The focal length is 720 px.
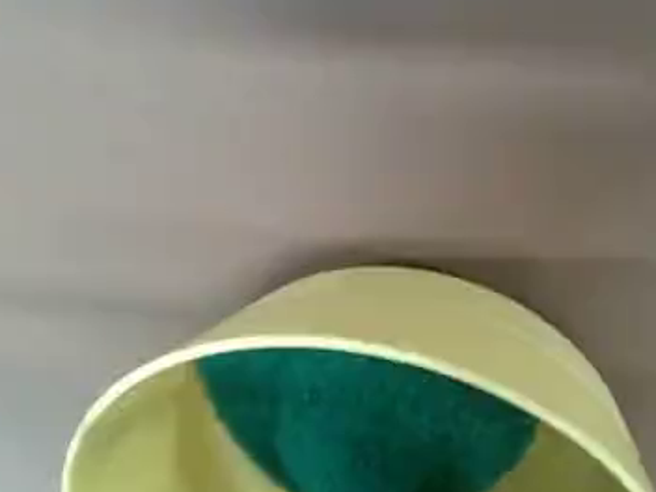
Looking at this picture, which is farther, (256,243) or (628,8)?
(256,243)

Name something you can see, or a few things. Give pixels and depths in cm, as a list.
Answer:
- small yellow dish (573, 407): 10.6 cm
- sponge (366, 451): 12.1 cm

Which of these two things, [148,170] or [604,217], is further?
[148,170]

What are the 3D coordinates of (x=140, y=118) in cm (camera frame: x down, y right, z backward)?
(-2.4, -3.6, -14.9)

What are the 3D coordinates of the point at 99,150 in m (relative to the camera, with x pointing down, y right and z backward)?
(-0.019, -0.045, -0.156)

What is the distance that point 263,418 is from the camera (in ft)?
0.423

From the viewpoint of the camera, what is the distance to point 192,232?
158 mm

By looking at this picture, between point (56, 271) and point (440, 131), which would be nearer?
point (440, 131)

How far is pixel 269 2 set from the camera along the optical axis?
131 mm

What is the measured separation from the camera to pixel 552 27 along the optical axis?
0.385 feet

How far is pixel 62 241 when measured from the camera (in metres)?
0.170

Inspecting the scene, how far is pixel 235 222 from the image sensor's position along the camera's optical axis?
0.154 metres

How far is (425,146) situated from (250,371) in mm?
52

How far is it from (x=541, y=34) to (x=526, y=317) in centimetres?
5.0

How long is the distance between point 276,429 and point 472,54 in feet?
0.240

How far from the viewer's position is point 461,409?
0.122 meters

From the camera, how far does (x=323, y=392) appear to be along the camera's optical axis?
0.407ft

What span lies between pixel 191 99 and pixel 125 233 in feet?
0.119
